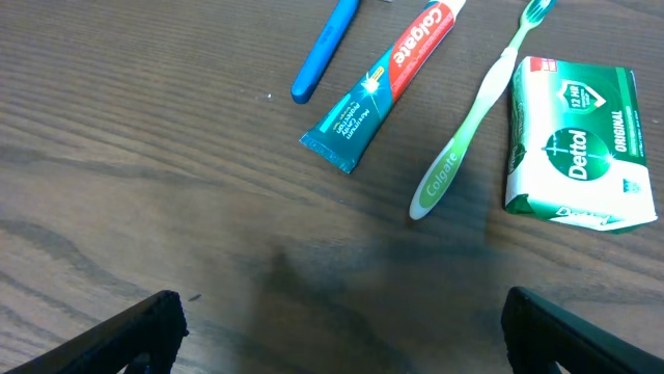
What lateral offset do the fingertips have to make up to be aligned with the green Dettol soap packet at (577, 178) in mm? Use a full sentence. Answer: The sideways correction needed to align the end effector with the green Dettol soap packet at (577, 178) is 110 millimetres right.
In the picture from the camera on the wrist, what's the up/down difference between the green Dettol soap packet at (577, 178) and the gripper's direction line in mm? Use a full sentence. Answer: From the hand camera's perspective, the green Dettol soap packet at (577, 178) is offset from the gripper centerline by 10 millimetres up.
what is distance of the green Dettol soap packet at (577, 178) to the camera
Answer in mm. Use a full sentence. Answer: Judging by eye, the green Dettol soap packet at (577, 178) is 150 millimetres from the camera.
